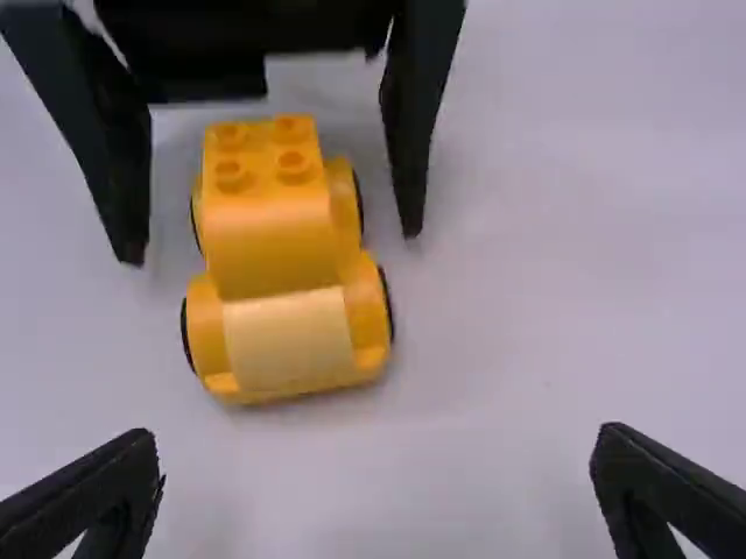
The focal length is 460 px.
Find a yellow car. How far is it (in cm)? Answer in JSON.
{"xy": [286, 317], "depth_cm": 11.9}
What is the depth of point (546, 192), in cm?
20.4
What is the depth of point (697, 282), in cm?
17.3
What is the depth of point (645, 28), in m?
0.304
